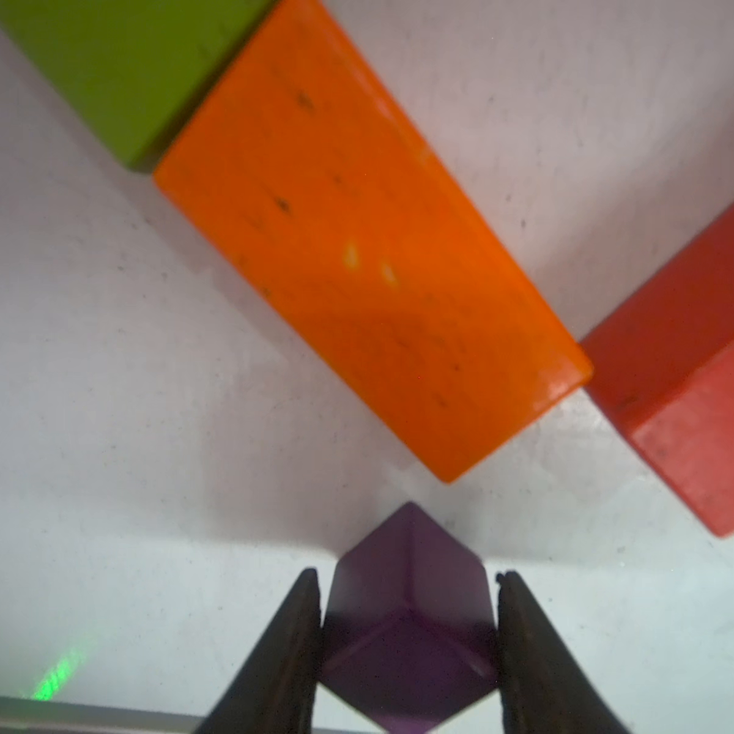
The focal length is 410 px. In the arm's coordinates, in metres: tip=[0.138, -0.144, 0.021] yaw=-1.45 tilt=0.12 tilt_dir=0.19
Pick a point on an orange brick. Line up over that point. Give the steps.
Orange brick: at (372, 252)
Spot straight below the gripper: (403, 592)
Offset right in the picture ≈ -0.003 m
Offset up in the picture ≈ 0.074 m
Picture right, in the arm's axes = (cos(yaw), sin(yaw)) = (cos(-1.45), sin(-1.45)) = (0.121, -0.993)
Picture up, in the arm's axes = (-sin(yaw), cos(yaw)) = (0.993, 0.121)
Move = offset right × picture right + offset up × picture up = -0.003 × (0.121, -0.993) + 0.074 × (0.993, 0.121) = (0.073, 0.012) m
Target = tip + move = (0.138, -0.144) + (0.073, 0.012) = (0.211, -0.132) m
Length of the move = √(0.073² + 0.012²) = 0.074 m
Lined up before the move (within 0.02 m)? 0.074 ≥ 0.02, so no
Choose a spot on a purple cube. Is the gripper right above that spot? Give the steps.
Purple cube: at (408, 627)
Spot straight below the gripper: (403, 592)
Offset right in the picture ≈ 0.002 m
Offset up in the picture ≈ 0.007 m, after correcting for the viewing angle (in raw pixels, the point is below the landing spot)
Picture right, in the arm's axes = (cos(yaw), sin(yaw)) = (cos(-1.45), sin(-1.45)) = (0.121, -0.993)
Picture up, in the arm's axes = (-sin(yaw), cos(yaw)) = (0.993, 0.121)
Move = offset right × picture right + offset up × picture up = 0.002 × (0.121, -0.993) + 0.007 × (0.993, 0.121) = (0.007, -0.001) m
Target = tip + move = (0.138, -0.144) + (0.007, -0.001) = (0.145, -0.145) m
Length of the move = √(0.007² + (-0.001)²) = 0.007 m
Lined up (within 0.02 m)? 0.007 < 0.02, so yes
